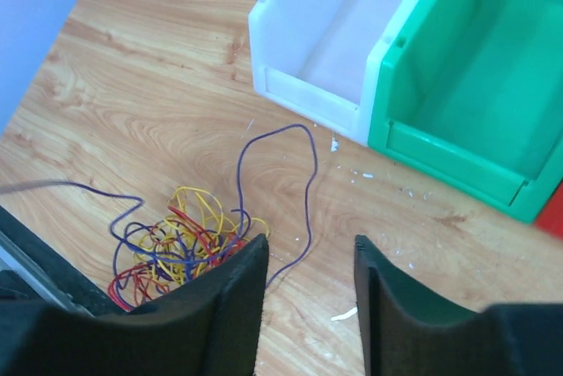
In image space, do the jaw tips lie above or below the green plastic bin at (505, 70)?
below
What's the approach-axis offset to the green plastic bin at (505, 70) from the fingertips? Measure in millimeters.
170 millimeters
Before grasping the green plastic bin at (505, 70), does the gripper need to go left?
no
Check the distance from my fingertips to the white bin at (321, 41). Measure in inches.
10.0 inches
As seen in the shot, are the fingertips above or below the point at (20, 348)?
above
